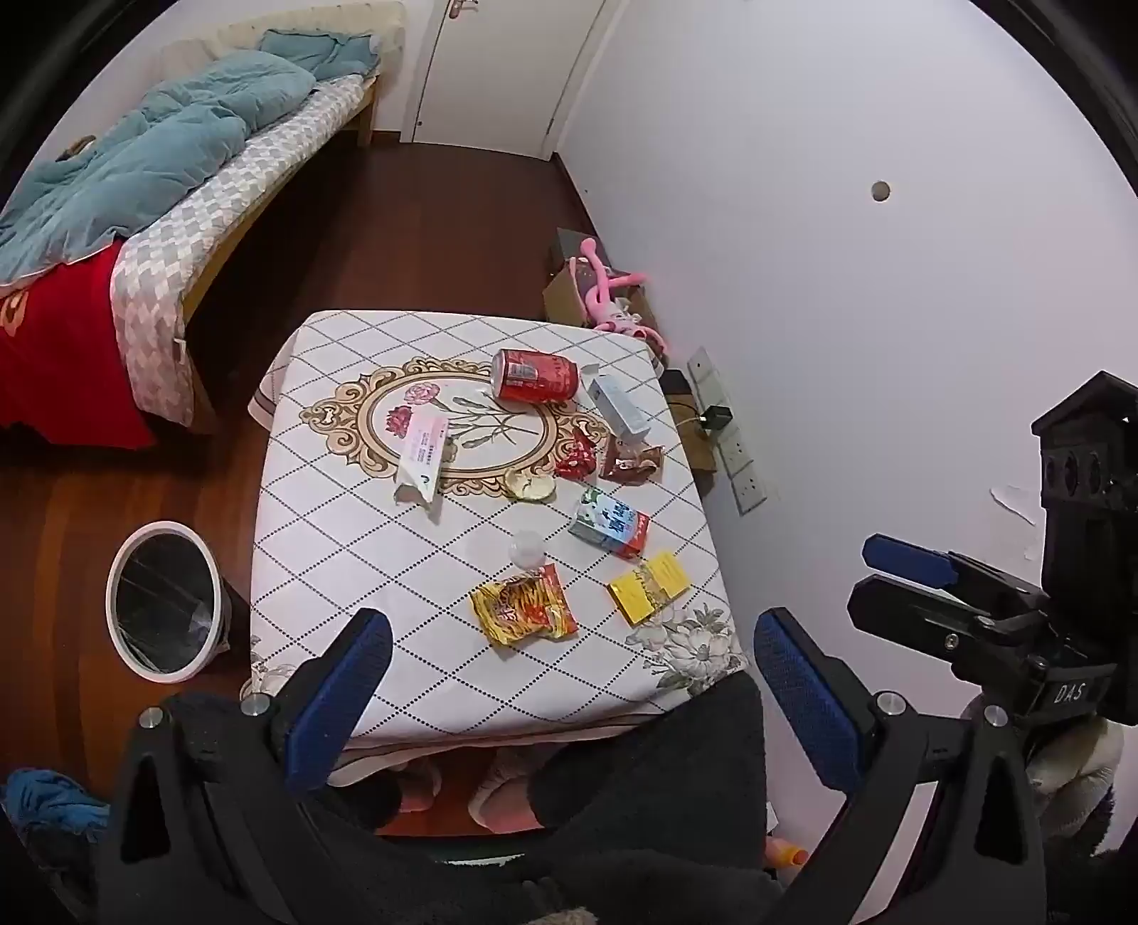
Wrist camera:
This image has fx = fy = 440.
Find a flat orange snack wrapper. Give the pixel, then the depth in inches.
Answer: <525, 612>, 17.3 inches
At which pixel can you see a toppled red can, and how far away, in inches?
Answer: <535, 374>, 21.2 inches
